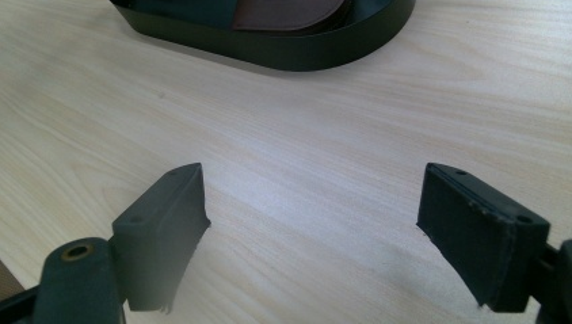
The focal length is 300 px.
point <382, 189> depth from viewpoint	156 mm
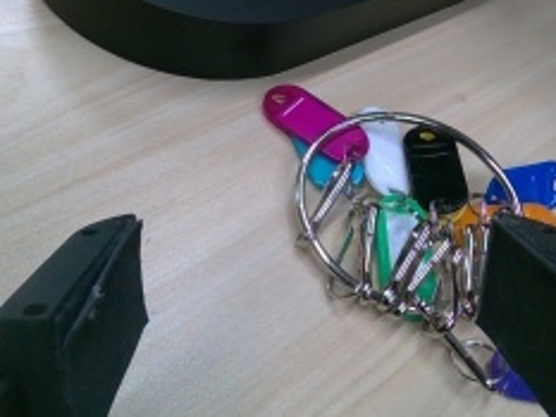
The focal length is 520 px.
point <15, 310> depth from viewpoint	65 mm
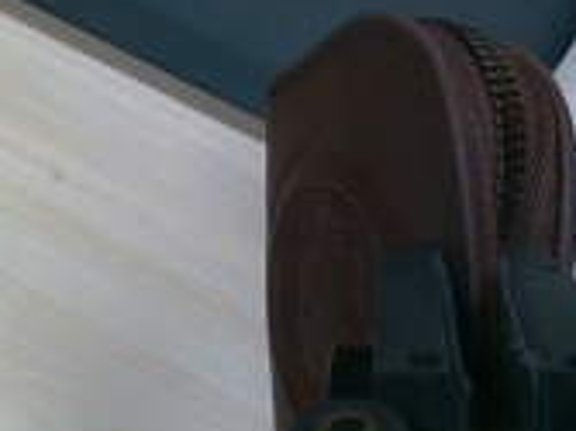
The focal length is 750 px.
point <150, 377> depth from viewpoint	286 mm
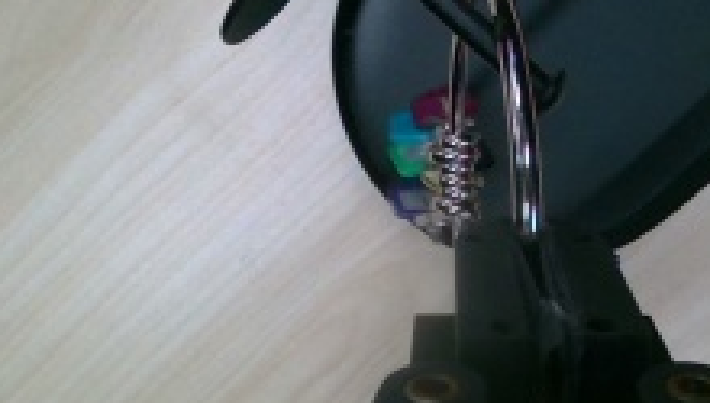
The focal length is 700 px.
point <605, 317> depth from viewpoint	78 mm
